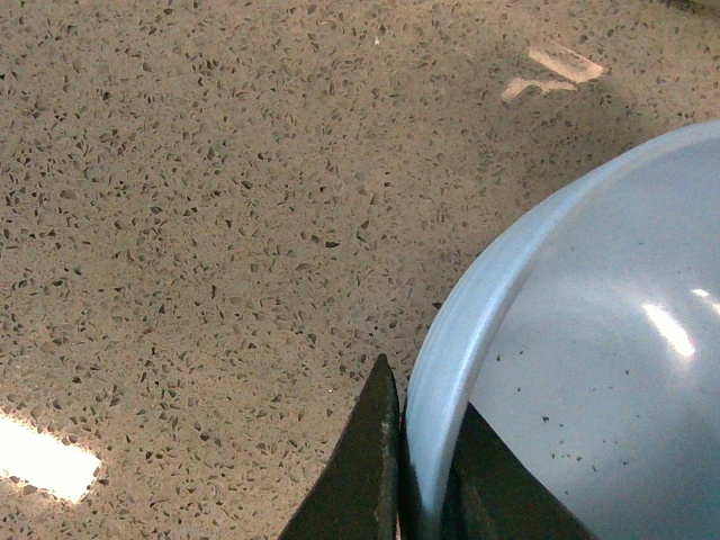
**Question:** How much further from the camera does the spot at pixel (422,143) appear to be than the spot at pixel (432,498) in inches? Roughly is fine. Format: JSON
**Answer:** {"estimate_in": 3}

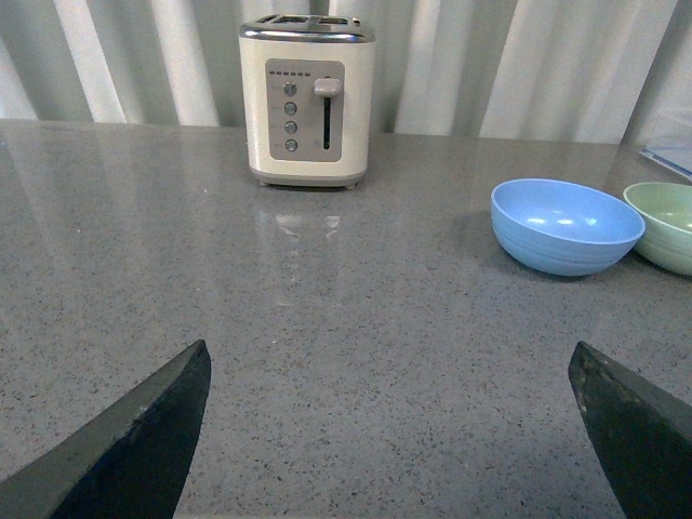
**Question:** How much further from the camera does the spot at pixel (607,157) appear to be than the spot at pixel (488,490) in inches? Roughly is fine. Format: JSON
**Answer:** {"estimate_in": 20}

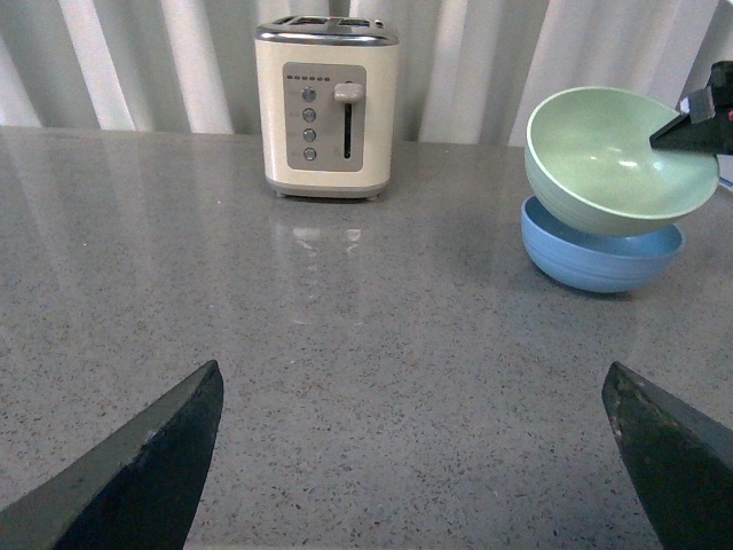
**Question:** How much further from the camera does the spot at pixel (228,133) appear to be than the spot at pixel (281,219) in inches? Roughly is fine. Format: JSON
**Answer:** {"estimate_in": 11}

